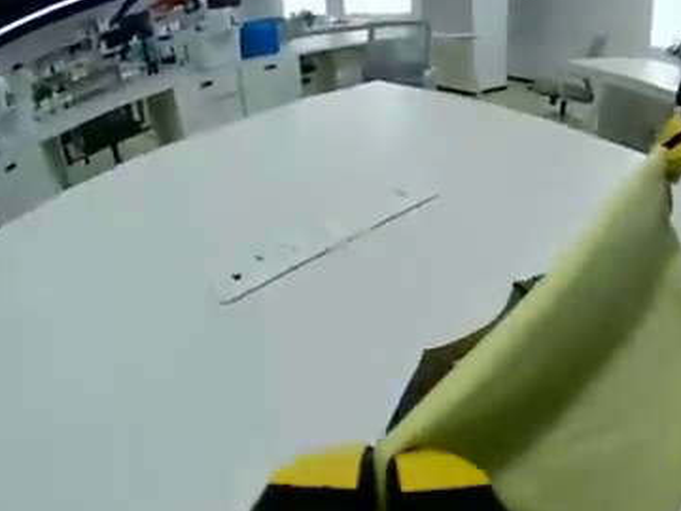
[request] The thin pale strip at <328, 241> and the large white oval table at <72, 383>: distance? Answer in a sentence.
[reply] The Euclidean distance from the thin pale strip at <328, 241> to the large white oval table at <72, 383> measures 12 in.
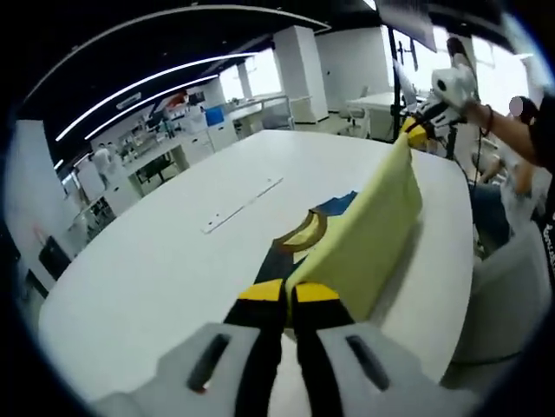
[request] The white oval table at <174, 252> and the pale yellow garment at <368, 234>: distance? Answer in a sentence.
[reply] The Euclidean distance from the white oval table at <174, 252> to the pale yellow garment at <368, 234> measures 18 in.
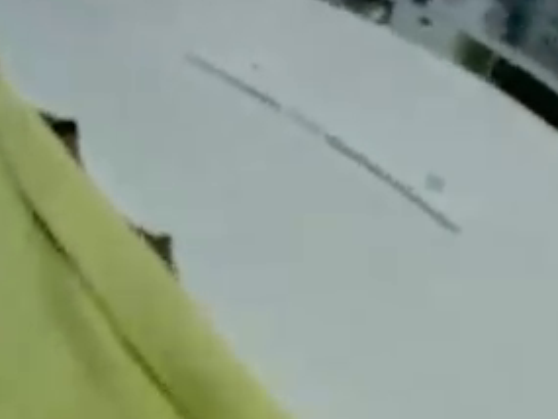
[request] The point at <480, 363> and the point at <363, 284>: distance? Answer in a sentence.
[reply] The Euclidean distance from the point at <480, 363> to the point at <363, 284> measures 3 in.
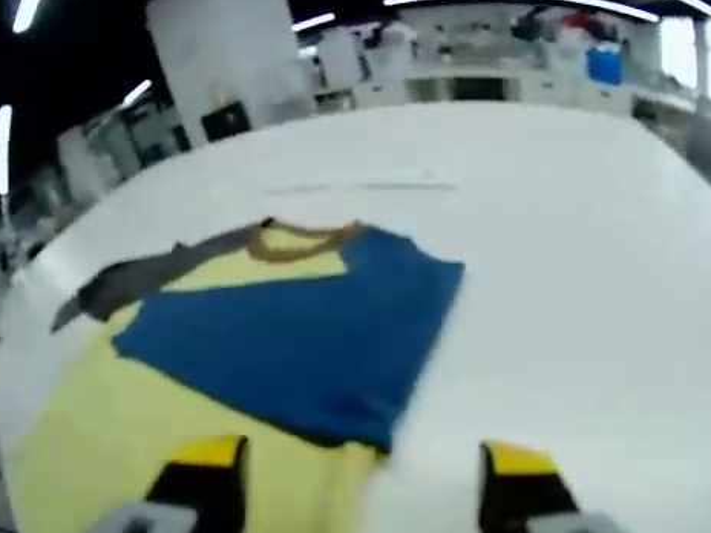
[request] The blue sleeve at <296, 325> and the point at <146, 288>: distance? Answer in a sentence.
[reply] The Euclidean distance from the blue sleeve at <296, 325> to the point at <146, 288> measures 9 in.
